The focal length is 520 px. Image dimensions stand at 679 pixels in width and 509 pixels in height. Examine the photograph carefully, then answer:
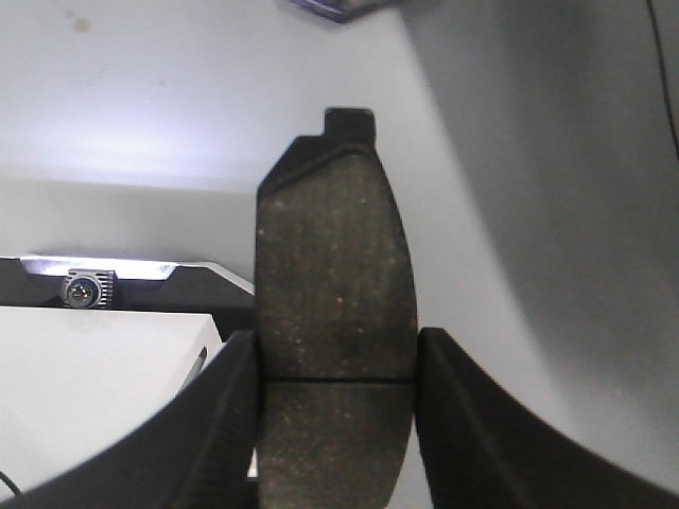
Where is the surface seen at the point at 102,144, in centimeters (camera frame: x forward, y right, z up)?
(95.2, -42.4, 17.0)

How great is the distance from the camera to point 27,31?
0.925 metres

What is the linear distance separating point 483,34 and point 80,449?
1.057 m

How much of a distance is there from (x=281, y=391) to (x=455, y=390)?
0.171 feet

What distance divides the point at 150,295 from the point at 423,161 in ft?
1.833

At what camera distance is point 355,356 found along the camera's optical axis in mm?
129

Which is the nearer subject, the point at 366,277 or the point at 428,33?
the point at 366,277

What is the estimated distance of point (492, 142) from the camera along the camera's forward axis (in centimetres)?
110.6

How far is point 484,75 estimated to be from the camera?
1.122m

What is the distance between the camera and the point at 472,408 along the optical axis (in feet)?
0.282

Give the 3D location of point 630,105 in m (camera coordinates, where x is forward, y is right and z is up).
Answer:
(1.146, 0.631, 0.289)

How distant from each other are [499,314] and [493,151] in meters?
0.349

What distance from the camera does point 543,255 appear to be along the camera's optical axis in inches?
43.59

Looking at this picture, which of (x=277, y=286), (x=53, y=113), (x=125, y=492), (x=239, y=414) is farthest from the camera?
(x=53, y=113)

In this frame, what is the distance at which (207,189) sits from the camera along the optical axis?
0.974 metres

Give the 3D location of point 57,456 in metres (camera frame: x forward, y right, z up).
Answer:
(0.741, -0.391, -0.304)

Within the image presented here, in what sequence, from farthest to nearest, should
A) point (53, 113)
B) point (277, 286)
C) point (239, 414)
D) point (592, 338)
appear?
point (592, 338), point (53, 113), point (277, 286), point (239, 414)

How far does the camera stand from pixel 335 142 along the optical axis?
128mm

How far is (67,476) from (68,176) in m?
1.009

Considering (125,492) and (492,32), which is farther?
(492,32)

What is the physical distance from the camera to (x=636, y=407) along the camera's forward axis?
122.1cm

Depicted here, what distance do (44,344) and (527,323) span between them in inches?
36.52

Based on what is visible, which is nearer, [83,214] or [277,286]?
[277,286]
